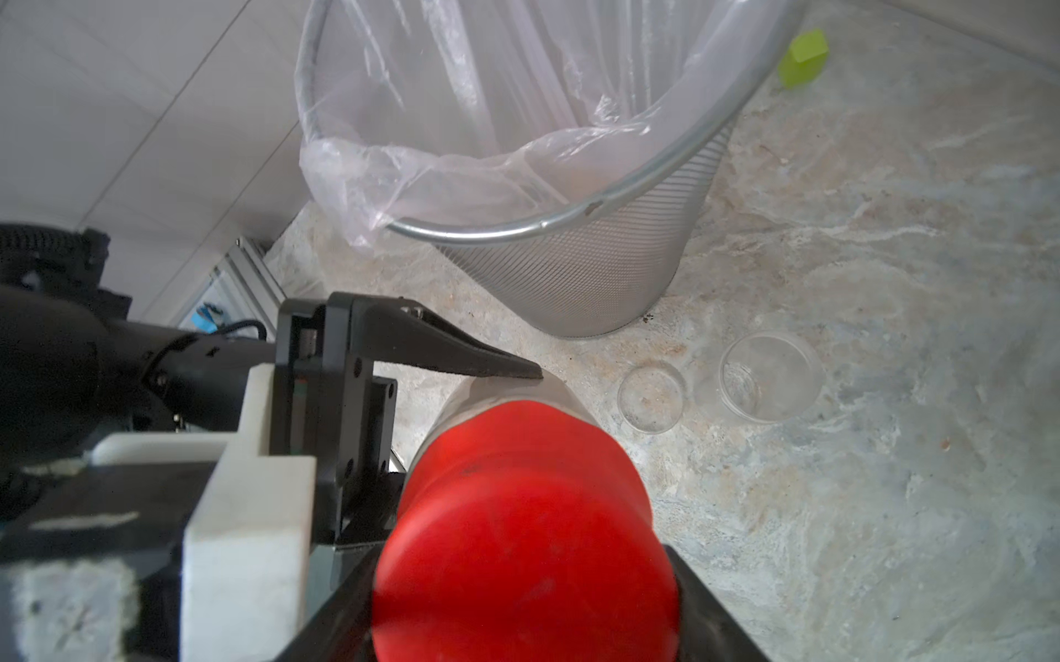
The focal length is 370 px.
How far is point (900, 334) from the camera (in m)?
0.339
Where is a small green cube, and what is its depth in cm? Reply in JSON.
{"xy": [804, 60], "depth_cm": 37.9}
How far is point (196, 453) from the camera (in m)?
0.089
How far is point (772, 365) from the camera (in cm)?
36.6
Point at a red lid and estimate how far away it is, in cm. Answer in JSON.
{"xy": [524, 566], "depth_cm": 7.2}
